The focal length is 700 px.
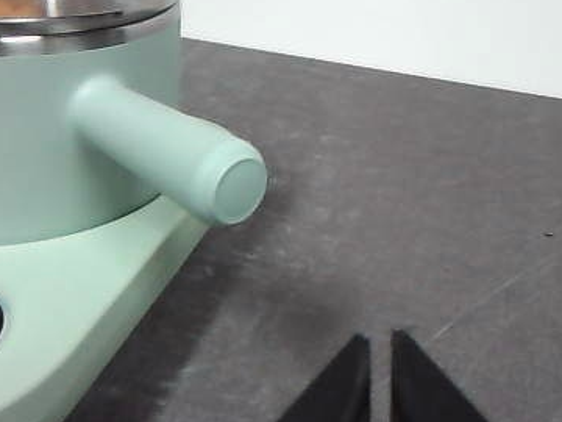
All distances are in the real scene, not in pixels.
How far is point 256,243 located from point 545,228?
0.197 m

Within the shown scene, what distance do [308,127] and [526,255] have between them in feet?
0.745

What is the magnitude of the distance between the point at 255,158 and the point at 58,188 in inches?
3.83

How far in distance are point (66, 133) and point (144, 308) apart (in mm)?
81

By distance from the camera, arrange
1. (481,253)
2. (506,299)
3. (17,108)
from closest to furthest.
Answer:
(17,108)
(506,299)
(481,253)

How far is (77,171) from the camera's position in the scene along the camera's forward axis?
30.4 cm

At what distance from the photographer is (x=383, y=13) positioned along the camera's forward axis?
70.8cm

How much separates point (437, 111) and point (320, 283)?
0.310 metres

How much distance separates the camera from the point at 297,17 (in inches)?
29.03

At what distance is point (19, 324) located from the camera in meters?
0.268

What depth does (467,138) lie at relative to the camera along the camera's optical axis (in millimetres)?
592

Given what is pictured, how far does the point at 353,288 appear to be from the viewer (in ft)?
1.284

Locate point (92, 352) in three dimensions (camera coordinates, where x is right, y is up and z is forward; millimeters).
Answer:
(-68, -52, 273)

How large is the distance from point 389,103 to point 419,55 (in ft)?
0.330

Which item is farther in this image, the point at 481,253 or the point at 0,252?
the point at 481,253

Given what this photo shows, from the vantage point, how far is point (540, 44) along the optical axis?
678mm

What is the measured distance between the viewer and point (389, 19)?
2.330ft

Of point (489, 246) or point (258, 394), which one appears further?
point (489, 246)

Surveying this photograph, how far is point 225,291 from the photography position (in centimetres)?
38.4

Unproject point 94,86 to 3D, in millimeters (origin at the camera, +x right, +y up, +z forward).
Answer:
(-73, 49, 290)

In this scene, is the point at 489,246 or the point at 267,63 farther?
the point at 267,63

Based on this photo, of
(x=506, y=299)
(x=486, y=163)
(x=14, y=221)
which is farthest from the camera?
(x=486, y=163)

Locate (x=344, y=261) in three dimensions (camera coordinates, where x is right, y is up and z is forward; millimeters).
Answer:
(37, -30, 415)
